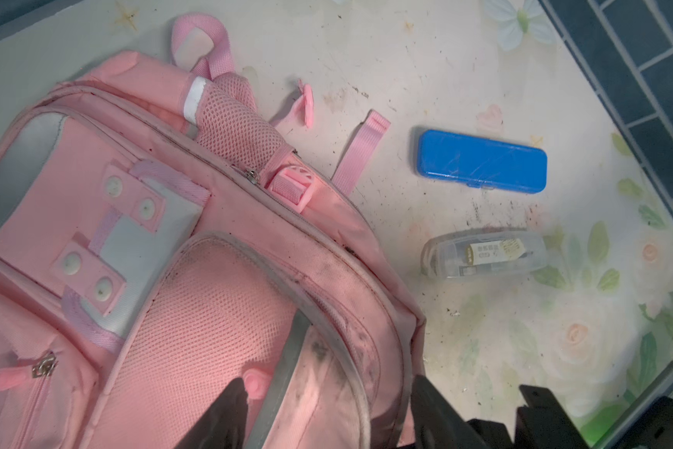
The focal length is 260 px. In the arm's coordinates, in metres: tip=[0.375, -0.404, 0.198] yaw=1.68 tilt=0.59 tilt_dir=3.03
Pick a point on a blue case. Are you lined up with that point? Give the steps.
Blue case: at (476, 161)
Spot straight below the gripper: (298, 309)
Offset right in the picture ≈ 0.202 m
Offset up in the picture ≈ 0.152 m
Picture right, in the arm's axes = (cos(yaw), sin(yaw)) = (cos(1.68), sin(1.68)) = (-0.109, 0.994)
Picture up, in the arm's axes = (-sin(yaw), cos(yaw)) = (-0.994, -0.109)
Move = offset right × picture right + offset up × picture up = 0.202 × (-0.109, 0.994) + 0.152 × (-0.994, -0.109) = (-0.173, 0.184) m
Goal = tip + move = (0.375, -0.404) + (-0.173, 0.184) = (0.202, -0.220) m
Distance to move = √((-0.173)² + 0.184²) = 0.253 m
Lined up (within 0.02 m)? 0.253 ≥ 0.02, so no
